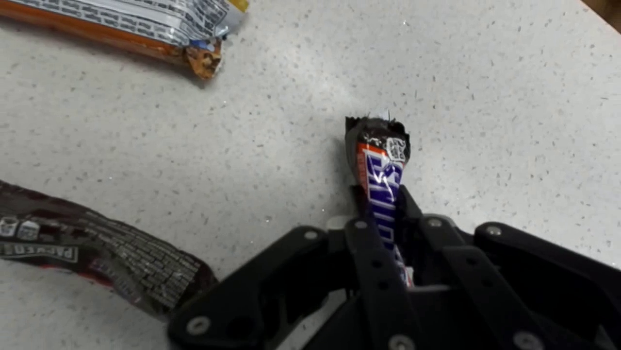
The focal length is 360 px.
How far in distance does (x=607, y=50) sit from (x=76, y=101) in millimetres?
297

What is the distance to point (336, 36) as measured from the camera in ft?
0.635

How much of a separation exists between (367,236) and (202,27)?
0.125 m

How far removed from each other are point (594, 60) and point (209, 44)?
0.221m

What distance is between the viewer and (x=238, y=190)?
0.606 feet

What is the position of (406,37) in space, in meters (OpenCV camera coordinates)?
(0.052, -0.077, 0.198)

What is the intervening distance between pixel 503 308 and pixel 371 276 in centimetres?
3.1

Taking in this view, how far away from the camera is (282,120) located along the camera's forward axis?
188 mm

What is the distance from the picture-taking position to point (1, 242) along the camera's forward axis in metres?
0.143

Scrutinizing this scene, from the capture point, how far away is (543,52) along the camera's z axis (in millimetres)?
208

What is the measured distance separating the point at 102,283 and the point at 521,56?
0.813 feet

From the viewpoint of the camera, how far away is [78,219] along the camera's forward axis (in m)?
0.149

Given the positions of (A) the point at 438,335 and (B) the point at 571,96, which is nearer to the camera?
(A) the point at 438,335

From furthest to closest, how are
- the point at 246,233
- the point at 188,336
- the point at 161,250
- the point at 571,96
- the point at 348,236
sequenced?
1. the point at 571,96
2. the point at 246,233
3. the point at 161,250
4. the point at 348,236
5. the point at 188,336

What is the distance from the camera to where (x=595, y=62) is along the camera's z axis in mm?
211

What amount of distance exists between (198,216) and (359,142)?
3.53 inches

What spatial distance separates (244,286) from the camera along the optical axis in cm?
9.7

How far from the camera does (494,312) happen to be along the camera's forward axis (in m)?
0.079

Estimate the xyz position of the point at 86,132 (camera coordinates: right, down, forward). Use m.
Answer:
(-0.112, -0.021, 0.176)

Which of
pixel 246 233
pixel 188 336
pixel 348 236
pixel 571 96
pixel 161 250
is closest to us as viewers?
pixel 188 336

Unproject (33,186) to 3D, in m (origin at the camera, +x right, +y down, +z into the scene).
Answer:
(-0.134, 0.005, 0.171)

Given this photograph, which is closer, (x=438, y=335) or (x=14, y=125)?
(x=438, y=335)

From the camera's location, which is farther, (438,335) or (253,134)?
(253,134)
